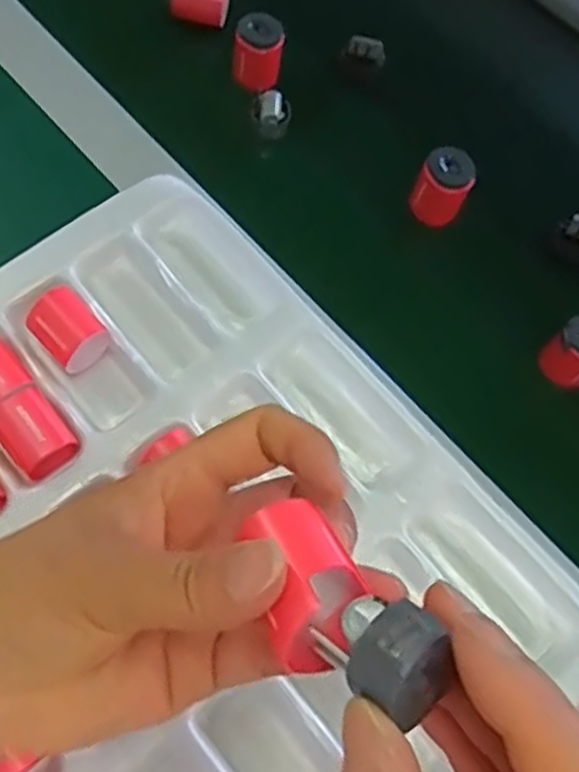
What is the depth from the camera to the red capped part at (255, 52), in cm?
51.0
